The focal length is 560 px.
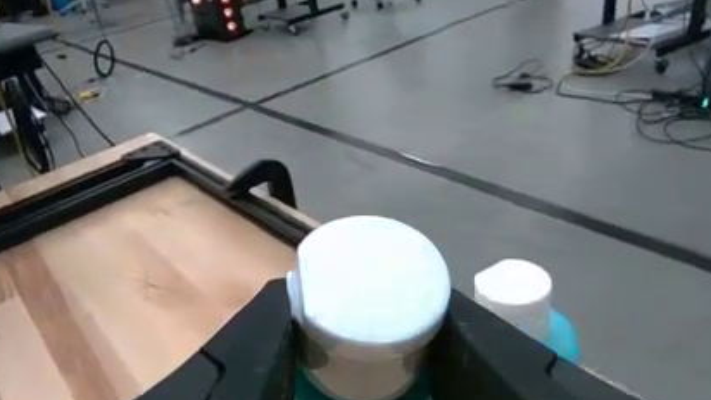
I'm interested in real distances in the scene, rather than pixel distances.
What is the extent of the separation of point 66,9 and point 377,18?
13.273 ft

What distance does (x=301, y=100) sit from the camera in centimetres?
344.6

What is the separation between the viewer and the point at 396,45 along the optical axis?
4.226 m

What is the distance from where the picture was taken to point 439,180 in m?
2.437

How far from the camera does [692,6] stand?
3278mm

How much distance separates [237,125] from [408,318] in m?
3.250

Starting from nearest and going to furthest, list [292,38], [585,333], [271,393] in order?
[271,393] < [585,333] < [292,38]

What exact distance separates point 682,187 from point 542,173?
1.624 feet

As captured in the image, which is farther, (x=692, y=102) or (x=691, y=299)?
(x=692, y=102)

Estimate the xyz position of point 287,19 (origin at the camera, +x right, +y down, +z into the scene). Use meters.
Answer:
(-0.613, -1.592, 4.976)

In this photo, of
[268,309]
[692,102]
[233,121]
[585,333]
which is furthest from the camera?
[233,121]

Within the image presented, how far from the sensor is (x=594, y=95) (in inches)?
119.60

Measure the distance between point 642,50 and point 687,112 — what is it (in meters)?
0.776

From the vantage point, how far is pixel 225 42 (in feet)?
16.322

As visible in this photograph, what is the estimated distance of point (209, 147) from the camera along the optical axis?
2995 millimetres

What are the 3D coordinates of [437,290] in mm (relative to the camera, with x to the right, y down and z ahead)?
(13, 14, 91)

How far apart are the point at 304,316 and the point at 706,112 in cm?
313.6

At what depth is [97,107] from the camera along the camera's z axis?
3.819 meters

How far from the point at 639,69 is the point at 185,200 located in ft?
10.623

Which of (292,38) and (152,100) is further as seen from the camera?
(292,38)

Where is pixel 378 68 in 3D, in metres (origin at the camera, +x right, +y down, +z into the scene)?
(0.146, -0.886, 3.834)

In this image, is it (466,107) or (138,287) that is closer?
(138,287)

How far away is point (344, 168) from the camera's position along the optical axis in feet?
8.613
